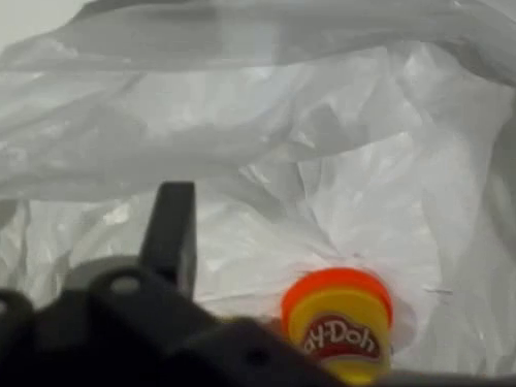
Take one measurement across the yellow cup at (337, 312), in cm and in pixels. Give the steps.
Actual span ≈ 5.2 cm
Opposite edges: (294, 282), (392, 352)
Apparent span = √((392 - 294)² + (352 - 282)²) = 120 px
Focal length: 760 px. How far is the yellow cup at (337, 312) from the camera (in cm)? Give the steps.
Distance = focal length × actual span / apparent span = 760 × 5.2 / 120 = 32.9 cm
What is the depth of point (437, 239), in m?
0.338
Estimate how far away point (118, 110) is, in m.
0.271
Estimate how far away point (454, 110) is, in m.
0.301
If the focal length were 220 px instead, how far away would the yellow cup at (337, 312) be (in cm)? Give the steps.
Distance = focal length × actual span / apparent span = 220 × 5.2 / 120 = 9.5 cm
